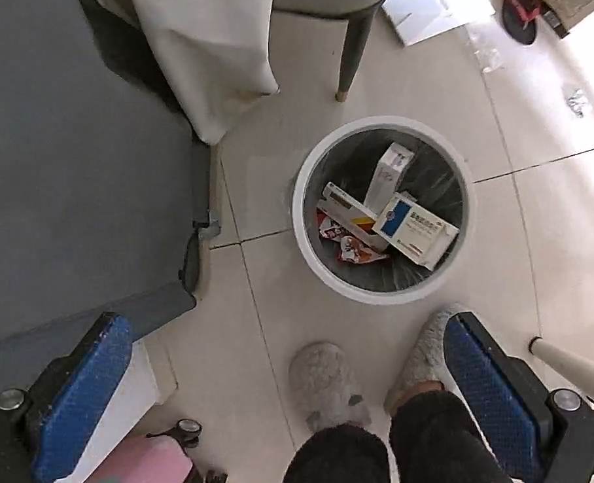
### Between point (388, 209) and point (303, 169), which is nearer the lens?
point (303, 169)

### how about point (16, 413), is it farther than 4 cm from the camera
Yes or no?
yes

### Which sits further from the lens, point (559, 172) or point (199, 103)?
point (559, 172)

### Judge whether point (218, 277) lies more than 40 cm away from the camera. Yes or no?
yes

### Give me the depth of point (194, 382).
78.9 cm

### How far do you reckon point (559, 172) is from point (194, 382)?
91.7 cm

